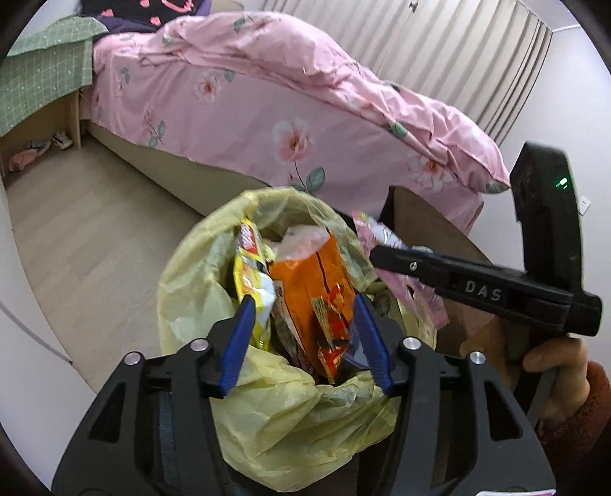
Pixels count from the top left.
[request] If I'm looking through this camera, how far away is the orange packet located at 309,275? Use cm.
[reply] 18.7 centimeters.
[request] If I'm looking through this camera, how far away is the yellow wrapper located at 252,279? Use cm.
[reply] 16.3 centimeters.
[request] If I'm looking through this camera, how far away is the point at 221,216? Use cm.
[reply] 19.0 centimeters.
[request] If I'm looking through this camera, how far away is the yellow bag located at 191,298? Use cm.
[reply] 14.8 centimeters.
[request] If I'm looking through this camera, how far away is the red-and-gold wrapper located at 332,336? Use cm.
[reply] 17.9 centimeters.
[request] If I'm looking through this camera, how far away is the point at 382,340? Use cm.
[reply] 8.2 centimeters.
